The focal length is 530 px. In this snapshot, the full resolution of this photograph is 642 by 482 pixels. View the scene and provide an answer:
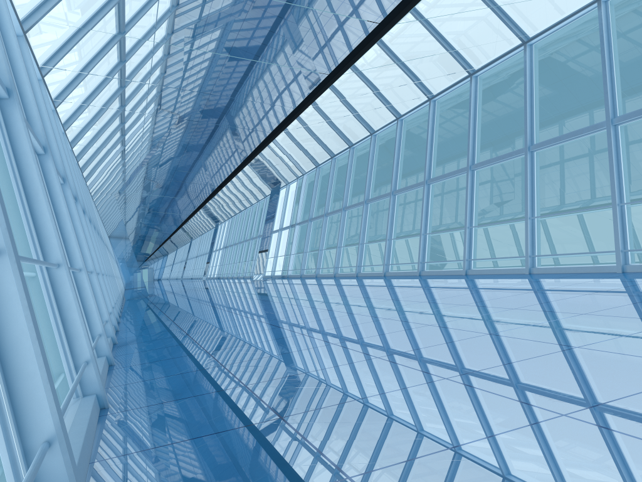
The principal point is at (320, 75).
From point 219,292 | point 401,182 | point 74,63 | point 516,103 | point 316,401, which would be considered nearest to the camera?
point 316,401

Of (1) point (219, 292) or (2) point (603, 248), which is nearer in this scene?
(1) point (219, 292)

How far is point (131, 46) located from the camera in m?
8.19

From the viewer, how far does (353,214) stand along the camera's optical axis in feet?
121

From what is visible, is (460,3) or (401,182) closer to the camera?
(460,3)

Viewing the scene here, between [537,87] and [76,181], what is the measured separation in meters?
46.4

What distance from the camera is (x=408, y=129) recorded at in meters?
42.6

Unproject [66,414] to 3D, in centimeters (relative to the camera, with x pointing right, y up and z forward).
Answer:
(-2013, -2683, 4204)

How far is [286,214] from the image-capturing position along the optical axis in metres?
25.0

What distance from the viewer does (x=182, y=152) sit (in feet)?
48.1

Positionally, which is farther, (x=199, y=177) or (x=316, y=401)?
(x=199, y=177)

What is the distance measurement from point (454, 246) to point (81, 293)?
36460 mm

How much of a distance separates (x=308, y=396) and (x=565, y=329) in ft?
7.19

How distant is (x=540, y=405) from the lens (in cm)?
245

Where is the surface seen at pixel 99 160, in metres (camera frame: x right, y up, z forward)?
(-6.80, -2.60, 16.28)

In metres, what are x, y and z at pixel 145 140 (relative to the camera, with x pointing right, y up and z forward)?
(-4.53, -1.69, 13.68)

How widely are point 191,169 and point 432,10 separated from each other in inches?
463

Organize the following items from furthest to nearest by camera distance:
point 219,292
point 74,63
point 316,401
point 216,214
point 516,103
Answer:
point 516,103 → point 216,214 → point 219,292 → point 74,63 → point 316,401

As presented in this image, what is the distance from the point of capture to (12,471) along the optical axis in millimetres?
47407

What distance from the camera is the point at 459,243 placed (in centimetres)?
3864

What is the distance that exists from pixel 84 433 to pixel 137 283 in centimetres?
2153

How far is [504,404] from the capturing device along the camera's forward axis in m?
2.54

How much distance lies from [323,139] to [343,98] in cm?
500
